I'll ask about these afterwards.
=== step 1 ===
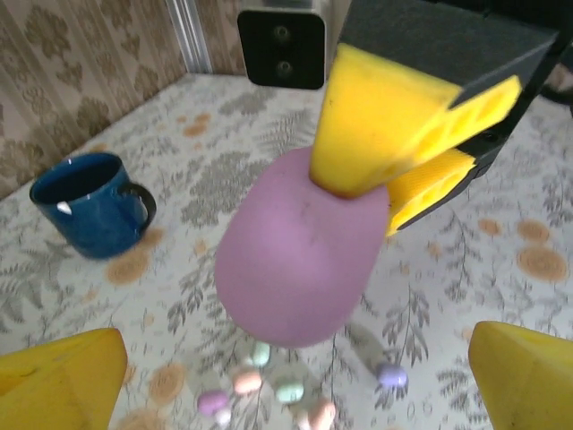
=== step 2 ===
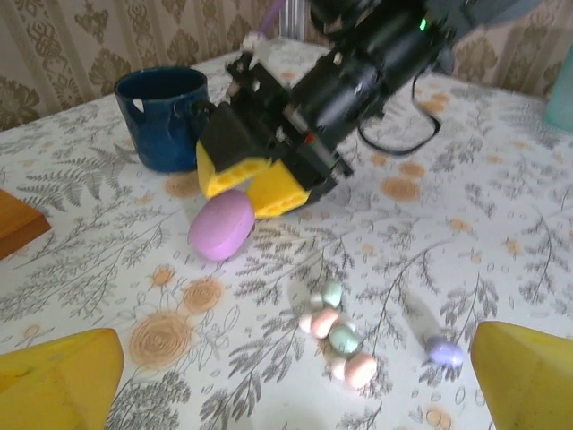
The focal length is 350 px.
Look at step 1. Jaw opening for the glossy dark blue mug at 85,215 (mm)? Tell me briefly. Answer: 116mm, roughly.
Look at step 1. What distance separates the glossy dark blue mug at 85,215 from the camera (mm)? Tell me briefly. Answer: Depth: 328mm.
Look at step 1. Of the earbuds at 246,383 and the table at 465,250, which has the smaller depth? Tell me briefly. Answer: Looks like the earbuds.
